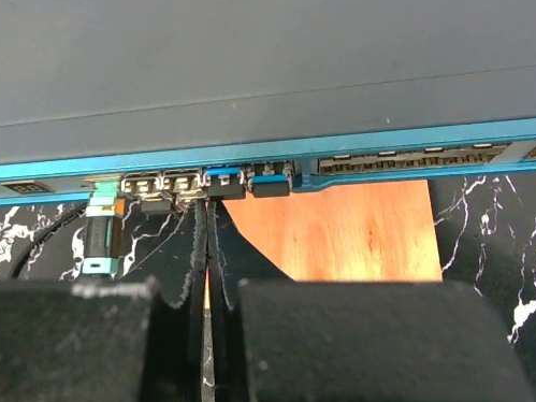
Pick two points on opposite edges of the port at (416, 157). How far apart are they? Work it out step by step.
Physical size ≈ 5.8 cm
Opposite edges: (317, 166), (502, 151)
Size in the image = √((502 - 317)² + (166 - 151)²) = 186 px
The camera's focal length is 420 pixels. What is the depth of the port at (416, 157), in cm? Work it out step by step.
Depth = focal length · physical size / size in the image = 420 · 5.8 / 186 = 13.1 cm
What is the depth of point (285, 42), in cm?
14.0
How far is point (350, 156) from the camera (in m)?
0.140
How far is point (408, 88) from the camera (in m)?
0.124
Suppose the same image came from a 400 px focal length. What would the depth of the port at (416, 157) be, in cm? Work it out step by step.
Depth = focal length · physical size / size in the image = 400 · 5.8 / 186 = 12.5 cm
